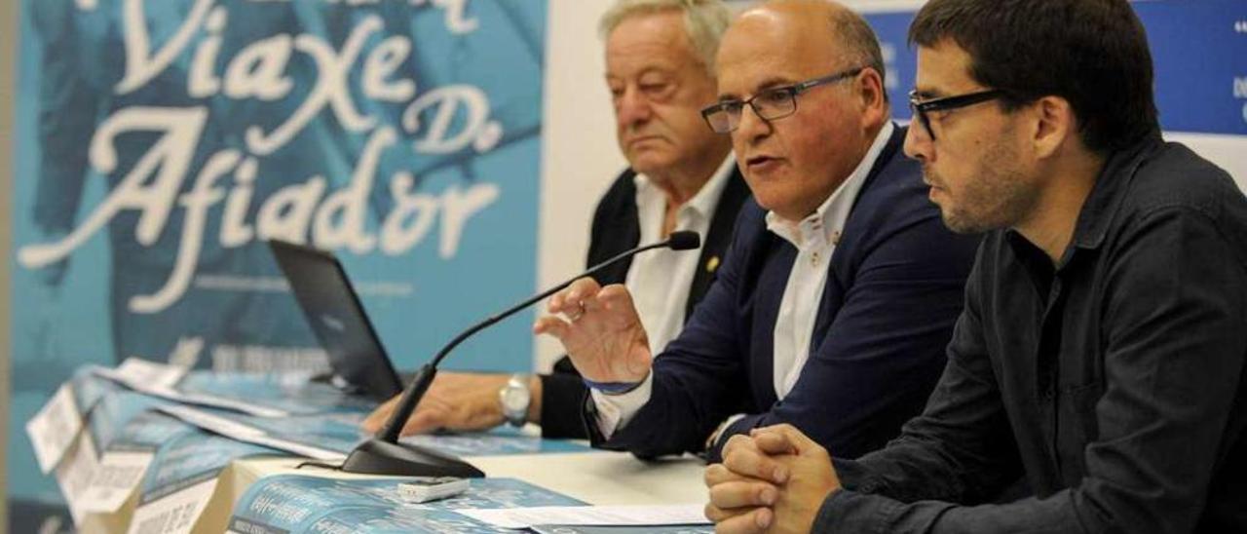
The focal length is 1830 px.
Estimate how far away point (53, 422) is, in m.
3.621
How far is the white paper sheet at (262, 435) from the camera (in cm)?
290.6
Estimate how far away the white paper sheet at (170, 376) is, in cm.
360.0
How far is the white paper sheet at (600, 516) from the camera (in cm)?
214.5
